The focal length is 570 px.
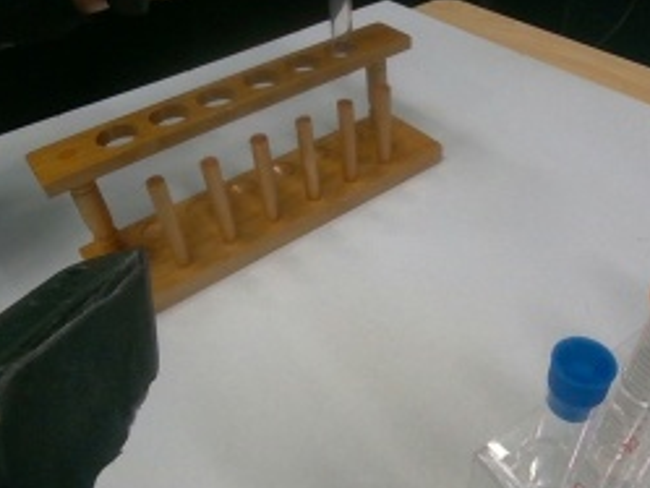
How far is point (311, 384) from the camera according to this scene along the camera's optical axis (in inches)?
11.12

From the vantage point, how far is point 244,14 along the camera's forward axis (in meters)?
1.158

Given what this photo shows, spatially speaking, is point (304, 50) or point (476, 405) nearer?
point (476, 405)

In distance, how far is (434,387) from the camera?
27.3cm

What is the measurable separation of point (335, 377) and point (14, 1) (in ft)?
0.887

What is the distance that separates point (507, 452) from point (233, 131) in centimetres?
35.4

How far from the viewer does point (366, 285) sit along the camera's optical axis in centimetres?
32.7

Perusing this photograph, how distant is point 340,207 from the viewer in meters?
0.370

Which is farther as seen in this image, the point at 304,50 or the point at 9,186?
the point at 9,186

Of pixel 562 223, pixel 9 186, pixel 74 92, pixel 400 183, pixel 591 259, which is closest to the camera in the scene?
pixel 591 259

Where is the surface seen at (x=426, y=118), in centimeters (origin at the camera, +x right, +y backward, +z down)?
(8.3, -45.3, -10.2)

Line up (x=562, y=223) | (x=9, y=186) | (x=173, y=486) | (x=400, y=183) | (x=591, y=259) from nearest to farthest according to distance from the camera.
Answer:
1. (x=173, y=486)
2. (x=591, y=259)
3. (x=562, y=223)
4. (x=400, y=183)
5. (x=9, y=186)

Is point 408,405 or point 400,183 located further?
point 400,183

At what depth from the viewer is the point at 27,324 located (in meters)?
0.067

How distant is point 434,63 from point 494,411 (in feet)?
1.187

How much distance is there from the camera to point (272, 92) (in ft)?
1.091

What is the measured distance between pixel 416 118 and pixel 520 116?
0.084 metres

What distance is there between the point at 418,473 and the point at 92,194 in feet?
0.717

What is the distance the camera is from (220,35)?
116.2 cm

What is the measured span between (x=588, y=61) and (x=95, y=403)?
22.92 inches

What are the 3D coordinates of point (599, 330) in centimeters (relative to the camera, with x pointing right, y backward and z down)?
(14.3, -28.5, 4.5)

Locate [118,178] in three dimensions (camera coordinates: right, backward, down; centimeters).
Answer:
(-15.1, -43.2, -4.8)

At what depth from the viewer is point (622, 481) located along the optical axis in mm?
164
